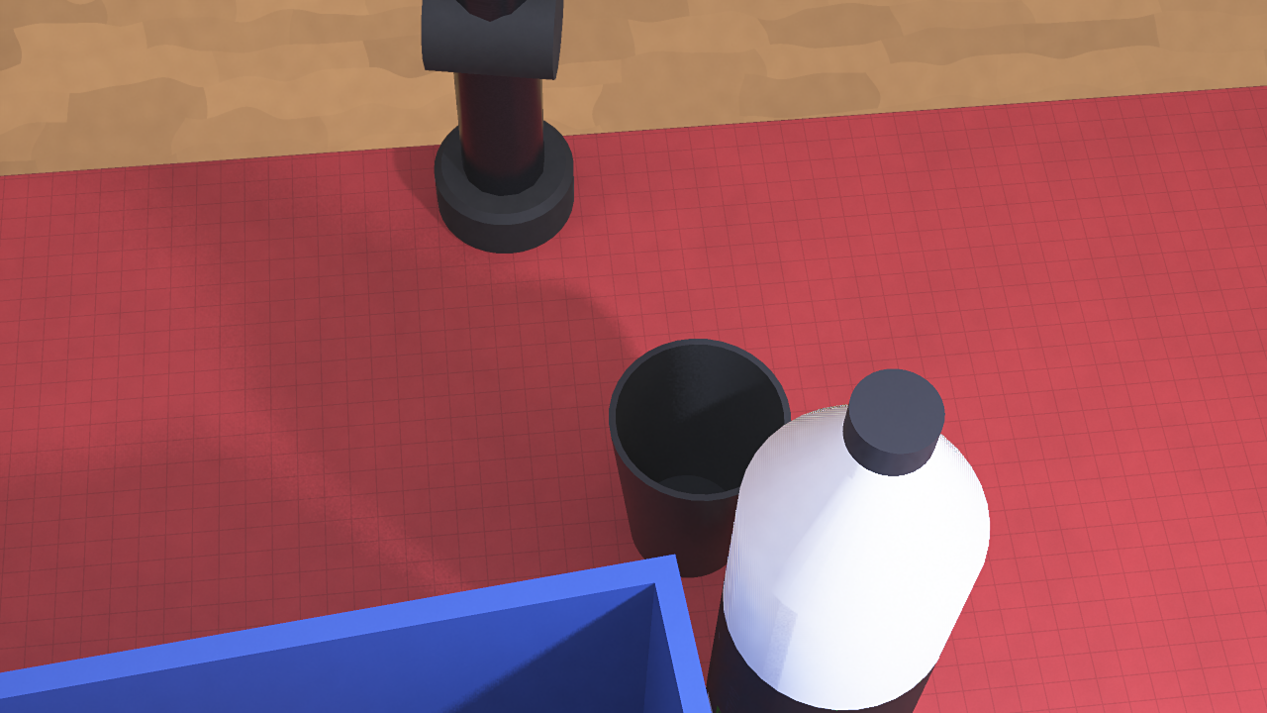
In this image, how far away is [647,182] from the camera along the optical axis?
3.256 ft

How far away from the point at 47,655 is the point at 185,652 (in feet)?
0.854

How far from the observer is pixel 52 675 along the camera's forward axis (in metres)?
0.621

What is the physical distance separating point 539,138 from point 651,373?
16.4 cm

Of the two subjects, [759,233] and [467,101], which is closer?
[467,101]

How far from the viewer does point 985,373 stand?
0.939m

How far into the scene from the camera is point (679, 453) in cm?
88.6

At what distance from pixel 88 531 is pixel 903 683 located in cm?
41.7

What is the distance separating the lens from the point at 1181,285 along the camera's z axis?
0.968 meters

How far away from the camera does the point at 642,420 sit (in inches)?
33.27

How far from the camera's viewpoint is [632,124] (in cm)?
198.0

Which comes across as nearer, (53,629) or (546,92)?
(53,629)

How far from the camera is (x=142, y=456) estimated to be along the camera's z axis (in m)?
0.905

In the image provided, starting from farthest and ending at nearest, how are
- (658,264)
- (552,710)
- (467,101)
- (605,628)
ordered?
(658,264) > (467,101) > (552,710) > (605,628)

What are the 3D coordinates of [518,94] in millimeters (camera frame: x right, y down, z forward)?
(-55, -124, 875)

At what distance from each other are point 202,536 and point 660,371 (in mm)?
240

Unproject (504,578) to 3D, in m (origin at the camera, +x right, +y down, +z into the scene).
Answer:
(-0.061, 0.106, 0.878)
